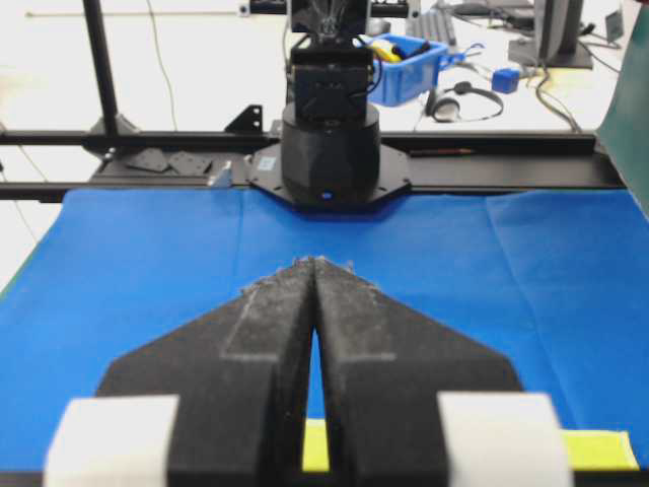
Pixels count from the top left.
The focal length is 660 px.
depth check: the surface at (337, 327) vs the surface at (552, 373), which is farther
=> surface at (552, 373)
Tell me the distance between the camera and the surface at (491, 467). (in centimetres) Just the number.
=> 7.8
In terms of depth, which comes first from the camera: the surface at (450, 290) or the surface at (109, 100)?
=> surface at (450, 290)
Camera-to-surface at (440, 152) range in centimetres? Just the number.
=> 95.4
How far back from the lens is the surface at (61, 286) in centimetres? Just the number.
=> 66.5
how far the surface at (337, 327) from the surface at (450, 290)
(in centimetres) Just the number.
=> 57.1
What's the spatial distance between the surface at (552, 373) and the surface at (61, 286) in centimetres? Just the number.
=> 47.5
